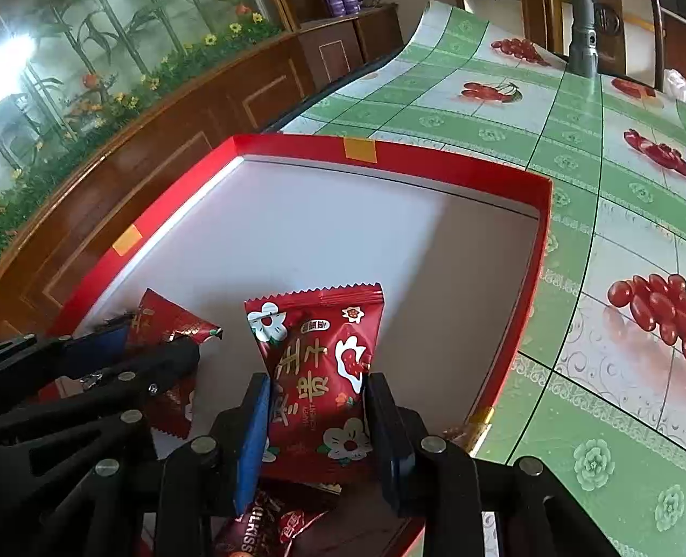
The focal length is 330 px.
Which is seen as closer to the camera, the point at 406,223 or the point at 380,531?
the point at 380,531

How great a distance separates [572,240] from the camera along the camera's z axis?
0.159m

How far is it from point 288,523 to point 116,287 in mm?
220

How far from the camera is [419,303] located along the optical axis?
0.500ft

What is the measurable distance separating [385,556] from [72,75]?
1.101 metres

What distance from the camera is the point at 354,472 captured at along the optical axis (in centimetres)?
9.3

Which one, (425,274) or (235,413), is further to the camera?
(425,274)

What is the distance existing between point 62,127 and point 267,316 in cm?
95.6

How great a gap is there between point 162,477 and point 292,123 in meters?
0.338

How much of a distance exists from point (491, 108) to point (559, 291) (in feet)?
0.714

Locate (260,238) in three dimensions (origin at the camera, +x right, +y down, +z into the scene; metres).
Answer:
(-0.052, -0.026, 0.208)

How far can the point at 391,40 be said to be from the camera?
1256 millimetres

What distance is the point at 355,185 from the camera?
21.7 cm

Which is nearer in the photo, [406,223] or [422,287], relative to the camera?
[422,287]

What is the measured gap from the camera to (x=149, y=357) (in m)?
0.119

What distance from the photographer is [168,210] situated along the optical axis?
0.244 meters

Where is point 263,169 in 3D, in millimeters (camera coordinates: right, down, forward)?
(-65, -92, 263)

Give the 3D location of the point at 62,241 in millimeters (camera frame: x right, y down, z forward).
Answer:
(-726, -111, 637)

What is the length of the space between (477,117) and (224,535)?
1.127ft

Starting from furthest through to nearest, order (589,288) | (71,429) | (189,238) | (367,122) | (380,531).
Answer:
(367,122), (189,238), (589,288), (380,531), (71,429)

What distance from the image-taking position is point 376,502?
0.104m

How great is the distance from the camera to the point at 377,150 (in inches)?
8.11

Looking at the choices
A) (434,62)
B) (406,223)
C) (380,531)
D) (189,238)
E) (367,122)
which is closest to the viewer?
(380,531)
